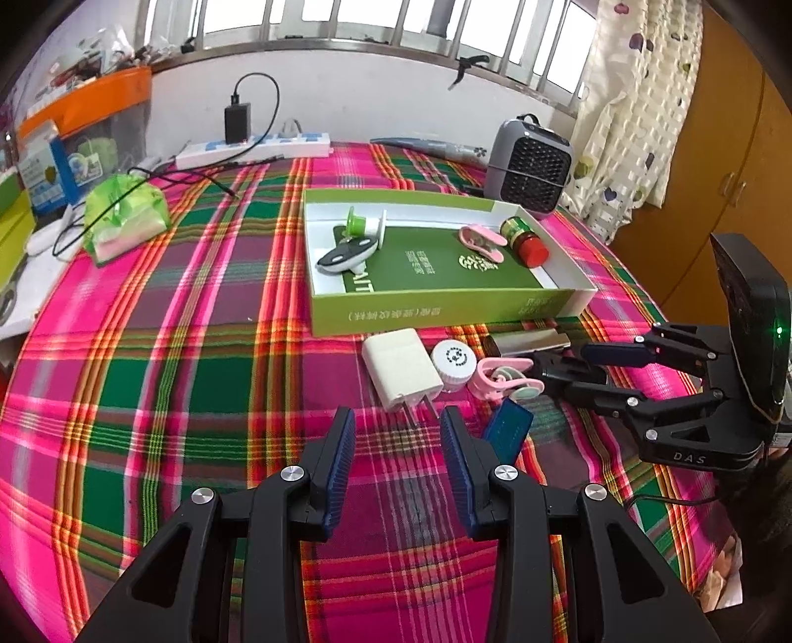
Prompt: In a camera coordinate system whose z axis points into the scene, would the grey fan heater sit at a lower z than the white charger block at (402, 371)?
Response: no

Prompt: Where should a text box go to avoid covering the grey fan heater, left or right?
Response: left

Prompt: The arm must reach the white charger block at (402, 371), starting from the grey fan heater; which direction across the image is that, right or left?
Response: left

Prompt: If an ultrasonic sensor beside the lens pinged both, which echo would return last: the grey fan heater or the white charger block at (402, 371)?
Response: the grey fan heater

Prompt: If objects were handed over in order from the top of the image to the bottom, which of the white charger block at (402, 371) or the grey fan heater would be handed over first?
Response: the grey fan heater

